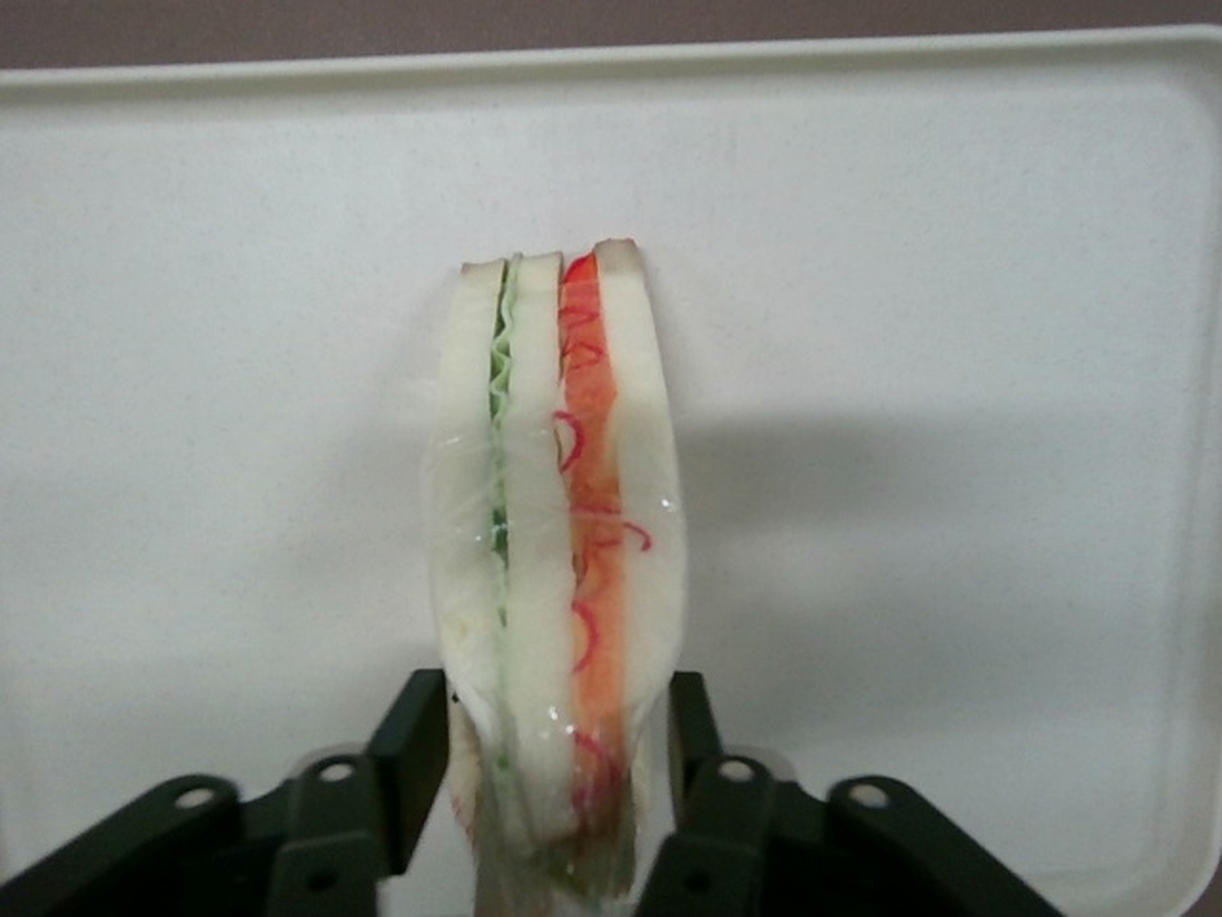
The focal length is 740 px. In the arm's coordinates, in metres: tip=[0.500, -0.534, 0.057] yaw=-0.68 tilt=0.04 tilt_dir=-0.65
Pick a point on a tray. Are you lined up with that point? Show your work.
Tray: at (930, 253)
Where the gripper would land: (561, 705)
Gap right in the picture ≈ 0.100 m
Gap up in the picture ≈ 0.103 m
Picture right, in the arm's axes = (cos(yaw), sin(yaw)) = (cos(-0.68), sin(-0.68)) = (0.778, -0.629)
Picture up, in the arm's axes = (-sin(yaw), cos(yaw)) = (0.629, 0.778)
Move = gap right × picture right + gap up × picture up = 0.100 × (0.778, -0.629) + 0.103 × (0.629, 0.778) = (0.143, 0.017) m
Target = tip + move = (0.500, -0.534) + (0.143, 0.017) = (0.643, -0.517) m
Distance to move = √(0.143² + 0.017²) = 0.144 m
Lined up (within 0.02 m)? 0.144 ≥ 0.02, so no
